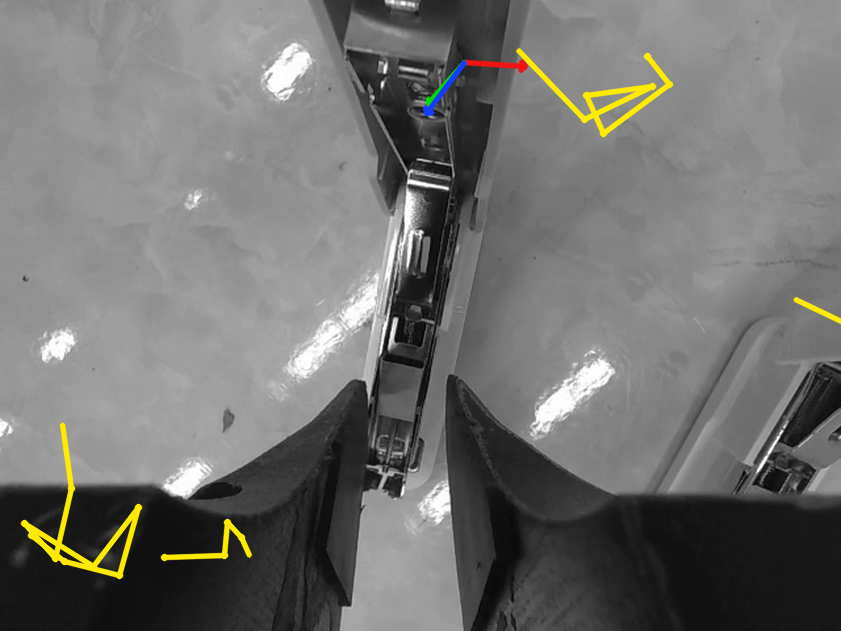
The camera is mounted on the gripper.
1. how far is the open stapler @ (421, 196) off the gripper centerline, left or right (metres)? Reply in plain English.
0.004 m to the right or so.
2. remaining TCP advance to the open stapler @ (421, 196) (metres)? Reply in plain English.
0.023 m more.
